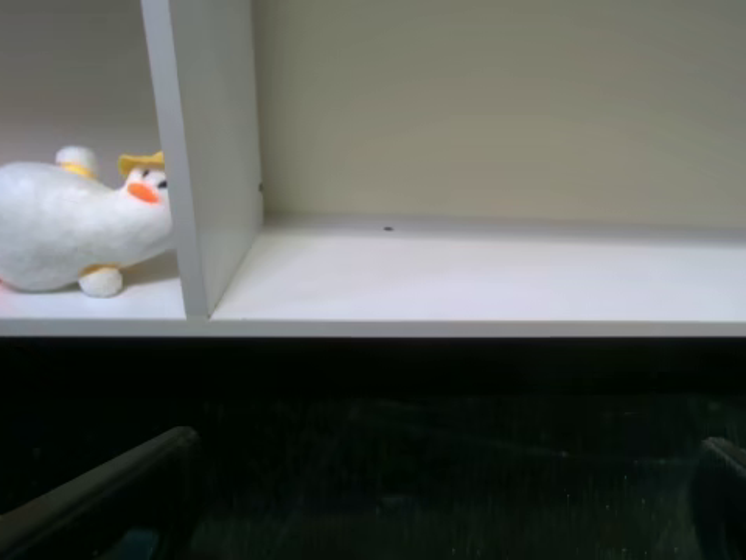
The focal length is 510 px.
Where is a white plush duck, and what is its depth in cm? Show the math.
Pixel: (62, 227)
Edges: (59, 287), (69, 147)
Size in the image = √((69 − 59)² + (287 − 147)²) = 140 px
Real size ≈ 8.7 cm
Depth = focal length × real size / size in the image = 510 × 8.7 / 140 = 31.7 cm
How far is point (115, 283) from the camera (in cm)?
31.3
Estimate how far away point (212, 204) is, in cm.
30.4
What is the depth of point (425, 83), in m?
0.431
